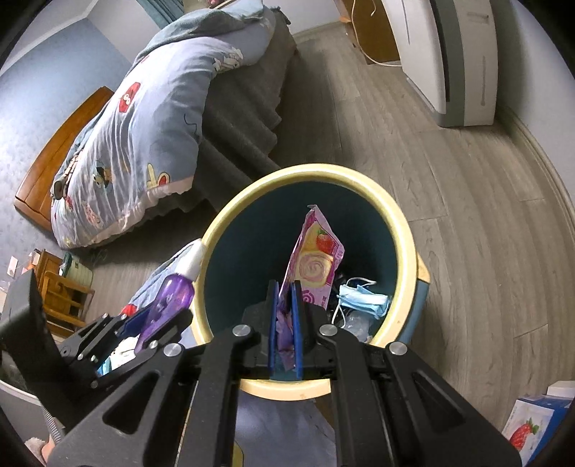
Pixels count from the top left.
Say the depth of the surface at <156, 78>. Answer: 24.6 centimetres
distance the surface at <156, 78> and the surface at <167, 199> Answer: 33.9 centimetres
Is the surface at <358, 164> in excess of 25 centimetres from the lens? (yes/no) Answer: Yes
What's the distance to the surface at <175, 324> from the camera position? Answer: 15.2 centimetres
Of the two, the surface at <173, 222> and the surface at <356, 243>, which is closest to the camera? Answer: The surface at <356, 243>
With the surface at <340, 217> as zero, what's the depth of the surface at <167, 199>? Answer: 23.7 centimetres
If I drew a straight line from the surface at <173, 222> to the surface at <358, 164>, how long would it be? Answer: 73.4 centimetres
Please compute the straight-line distance between the surface at <340, 217> and the surface at <356, 243>. Answer: 6.3 centimetres
